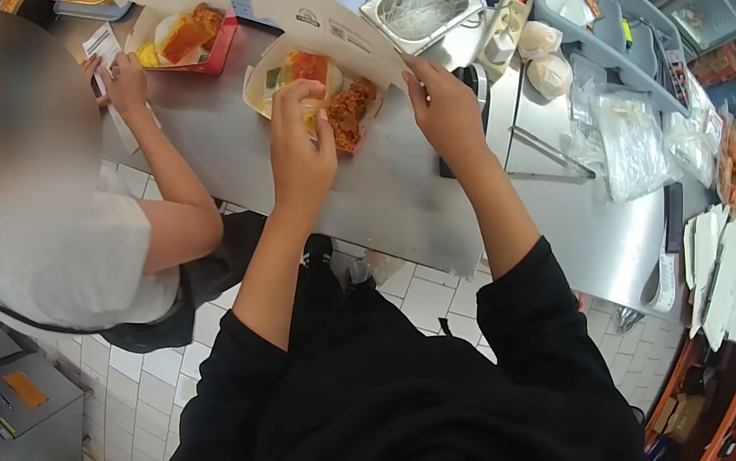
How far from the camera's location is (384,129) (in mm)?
560

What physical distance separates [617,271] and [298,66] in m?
0.732

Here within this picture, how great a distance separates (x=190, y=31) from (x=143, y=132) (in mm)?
194

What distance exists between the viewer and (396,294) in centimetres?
138.7

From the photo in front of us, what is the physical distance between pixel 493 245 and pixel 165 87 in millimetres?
607

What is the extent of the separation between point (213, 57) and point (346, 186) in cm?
33.2

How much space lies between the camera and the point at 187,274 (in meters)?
0.473

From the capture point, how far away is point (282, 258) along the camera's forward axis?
1.099 feet

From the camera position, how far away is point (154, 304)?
408 millimetres

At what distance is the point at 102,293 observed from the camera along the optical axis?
221mm

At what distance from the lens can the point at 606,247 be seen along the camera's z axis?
0.574 m

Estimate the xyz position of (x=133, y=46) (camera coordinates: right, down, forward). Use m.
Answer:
(-0.402, -0.316, 0.417)

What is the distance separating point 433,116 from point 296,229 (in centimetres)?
19.0

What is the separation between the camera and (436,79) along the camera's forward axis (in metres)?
0.338

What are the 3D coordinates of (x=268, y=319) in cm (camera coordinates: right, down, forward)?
(-10.3, 9.5, 33.9)

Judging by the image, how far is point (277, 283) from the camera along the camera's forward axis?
1.109ft

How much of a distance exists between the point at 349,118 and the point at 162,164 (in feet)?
0.892

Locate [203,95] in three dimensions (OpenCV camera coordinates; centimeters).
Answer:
(-29.1, -23.8, 51.7)
